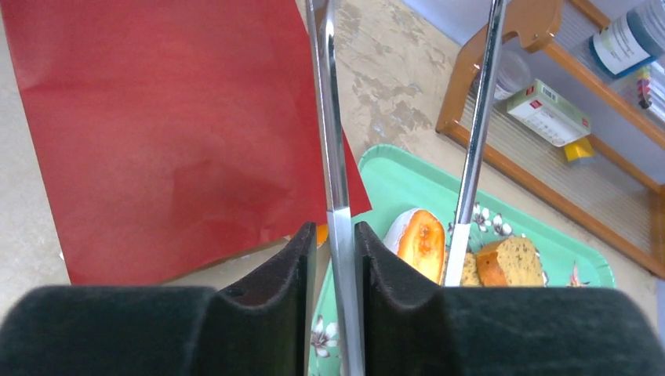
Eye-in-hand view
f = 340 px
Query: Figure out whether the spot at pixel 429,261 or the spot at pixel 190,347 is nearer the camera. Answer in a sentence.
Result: The spot at pixel 190,347 is the nearer one.
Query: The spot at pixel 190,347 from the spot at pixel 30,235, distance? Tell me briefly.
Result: Best guess: 32 cm.
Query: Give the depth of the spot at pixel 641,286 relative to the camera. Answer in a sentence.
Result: It's roughly 56 cm from the lens.
